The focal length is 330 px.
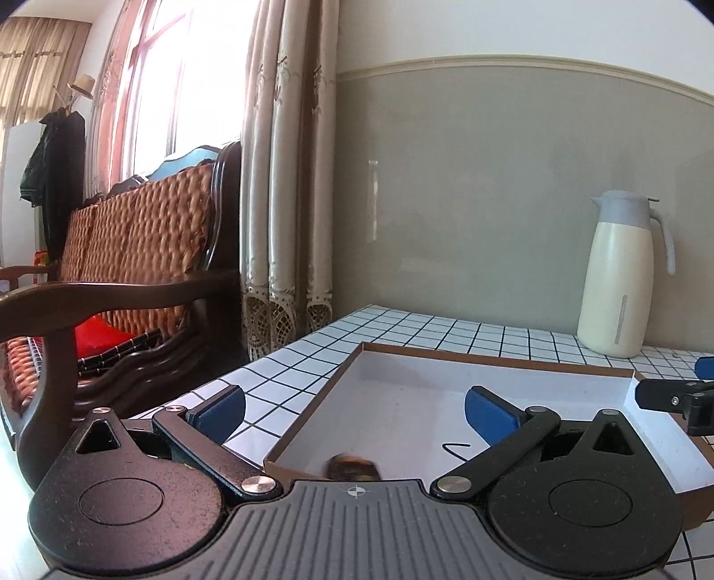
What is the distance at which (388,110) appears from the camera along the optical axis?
64.2 centimetres

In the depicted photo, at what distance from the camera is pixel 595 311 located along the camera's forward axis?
44.8 centimetres

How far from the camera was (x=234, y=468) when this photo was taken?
0.066 m

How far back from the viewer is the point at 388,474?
224 millimetres

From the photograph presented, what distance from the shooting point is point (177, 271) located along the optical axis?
746 millimetres

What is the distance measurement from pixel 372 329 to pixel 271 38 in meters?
0.694

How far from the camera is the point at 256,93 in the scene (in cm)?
61.2

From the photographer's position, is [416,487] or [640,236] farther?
[640,236]

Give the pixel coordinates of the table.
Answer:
(446,330)

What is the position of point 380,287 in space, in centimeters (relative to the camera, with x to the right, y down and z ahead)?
(5.0, -4.8, 73.1)

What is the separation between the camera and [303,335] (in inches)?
28.46

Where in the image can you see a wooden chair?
(134, 277)

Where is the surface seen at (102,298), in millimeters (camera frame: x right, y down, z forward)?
(-427, -18, 440)

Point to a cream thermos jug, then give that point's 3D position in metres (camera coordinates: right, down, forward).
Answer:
[620,277], at (0.415, -0.050, 0.404)

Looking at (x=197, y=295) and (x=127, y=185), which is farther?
(x=127, y=185)

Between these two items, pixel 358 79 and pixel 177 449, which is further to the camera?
pixel 358 79

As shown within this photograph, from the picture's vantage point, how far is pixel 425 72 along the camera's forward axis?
0.586 metres

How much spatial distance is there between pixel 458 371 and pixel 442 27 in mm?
744

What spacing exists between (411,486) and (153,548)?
51 mm

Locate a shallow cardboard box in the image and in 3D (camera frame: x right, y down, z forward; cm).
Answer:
(491, 362), at (14.2, 5.7, 33.1)

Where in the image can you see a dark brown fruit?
[353, 466]

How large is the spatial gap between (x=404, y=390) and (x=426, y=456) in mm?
110
